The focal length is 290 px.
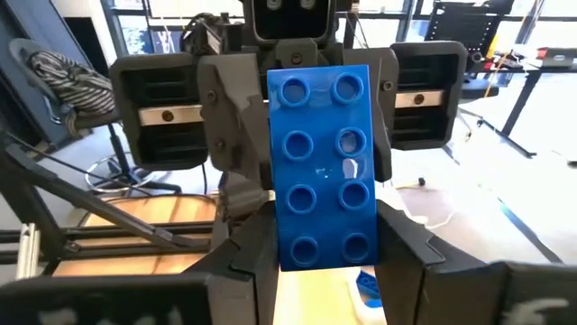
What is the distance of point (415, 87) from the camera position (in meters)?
0.178

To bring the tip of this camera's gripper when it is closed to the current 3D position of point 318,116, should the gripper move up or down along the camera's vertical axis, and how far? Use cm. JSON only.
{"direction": "up", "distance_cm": 3.3}

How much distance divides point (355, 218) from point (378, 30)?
398.9 centimetres

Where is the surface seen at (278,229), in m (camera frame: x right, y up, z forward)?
(-0.005, -0.021, 0.092)

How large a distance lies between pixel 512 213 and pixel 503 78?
1.800m

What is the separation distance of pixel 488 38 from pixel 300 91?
2519 millimetres

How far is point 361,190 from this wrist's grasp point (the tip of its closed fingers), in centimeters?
2.2

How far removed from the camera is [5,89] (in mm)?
2121

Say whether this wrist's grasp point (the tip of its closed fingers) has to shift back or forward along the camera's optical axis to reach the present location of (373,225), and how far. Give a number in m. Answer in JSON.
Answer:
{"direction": "back", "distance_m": 0.019}

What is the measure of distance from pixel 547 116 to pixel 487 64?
1.842 m

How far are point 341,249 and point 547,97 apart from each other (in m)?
4.826

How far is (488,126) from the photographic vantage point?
125.27 inches

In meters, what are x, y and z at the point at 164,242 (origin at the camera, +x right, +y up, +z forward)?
(-0.260, -0.159, 0.584)

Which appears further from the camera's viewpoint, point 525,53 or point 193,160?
point 525,53

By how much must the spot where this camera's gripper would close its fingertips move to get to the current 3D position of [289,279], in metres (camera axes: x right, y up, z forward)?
(-0.019, -0.210, 0.466)

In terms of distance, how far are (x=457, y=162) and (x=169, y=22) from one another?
303.9 centimetres

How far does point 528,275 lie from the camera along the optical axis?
37 millimetres

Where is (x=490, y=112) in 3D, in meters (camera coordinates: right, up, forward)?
(2.205, 0.569, 3.254)

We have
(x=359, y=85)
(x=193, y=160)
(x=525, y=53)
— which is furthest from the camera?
(x=525, y=53)

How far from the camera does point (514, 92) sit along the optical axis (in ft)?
10.030

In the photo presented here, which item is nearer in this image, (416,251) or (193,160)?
(416,251)

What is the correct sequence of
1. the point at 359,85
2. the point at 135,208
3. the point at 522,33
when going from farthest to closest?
the point at 522,33, the point at 135,208, the point at 359,85

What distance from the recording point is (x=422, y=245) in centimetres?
7.0

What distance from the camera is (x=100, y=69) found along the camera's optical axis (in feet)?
10.012

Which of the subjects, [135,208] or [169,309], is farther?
[135,208]

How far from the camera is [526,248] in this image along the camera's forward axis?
5.853 ft

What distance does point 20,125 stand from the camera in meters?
2.360
